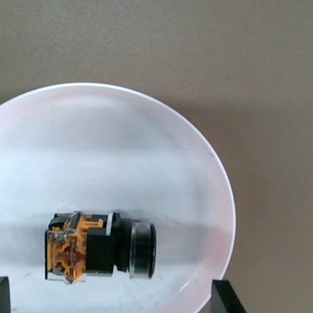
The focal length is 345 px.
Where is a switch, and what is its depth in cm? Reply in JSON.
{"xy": [85, 246], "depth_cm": 20.3}
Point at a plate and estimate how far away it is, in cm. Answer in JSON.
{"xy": [73, 144], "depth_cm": 21.2}
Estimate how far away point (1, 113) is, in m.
0.19
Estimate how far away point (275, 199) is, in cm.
23.5
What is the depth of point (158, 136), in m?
0.21
